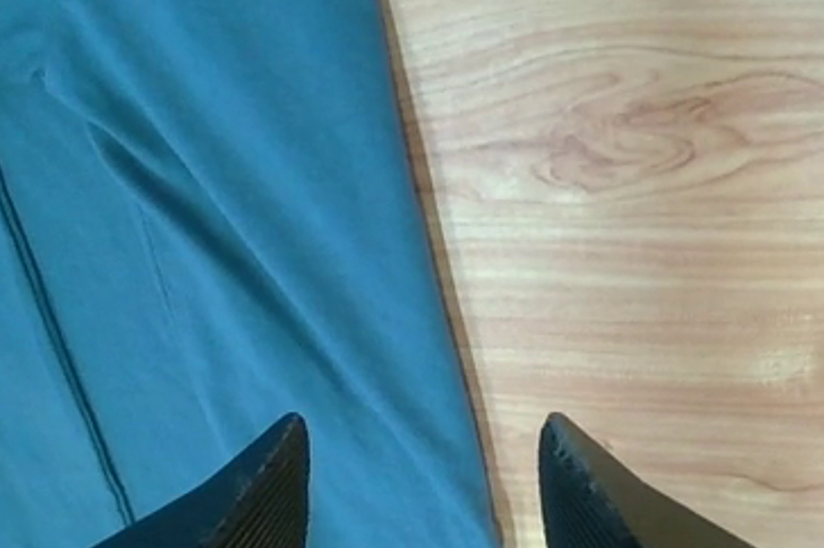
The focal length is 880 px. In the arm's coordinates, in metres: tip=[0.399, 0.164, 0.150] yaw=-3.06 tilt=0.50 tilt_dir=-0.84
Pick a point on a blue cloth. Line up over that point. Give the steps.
Blue cloth: at (62, 16)
Going straight down, the gripper lands at: (569, 187)
Gap right in the picture ~ -0.158 m
Gap up in the picture ~ 0.044 m
Picture right, in the arm's axes = (cos(yaw), sin(yaw)) = (cos(-3.06), sin(-3.06)) = (-0.997, -0.082)
Picture up, in the arm's axes = (-sin(yaw), cos(yaw)) = (0.082, -0.997)
Move = gap right * picture right + gap up * picture up = -0.158 * (-0.997, -0.082) + 0.044 * (0.082, -0.997) = (0.161, -0.031) m
Goal = tip + move = (0.399, 0.164) + (0.161, -0.031) = (0.560, 0.133) m
Length of the move = sqrt(0.161**2 + (-0.031)**2) = 0.164 m
Already lined up (within 0.02 m)? 0.164 >= 0.02, so no
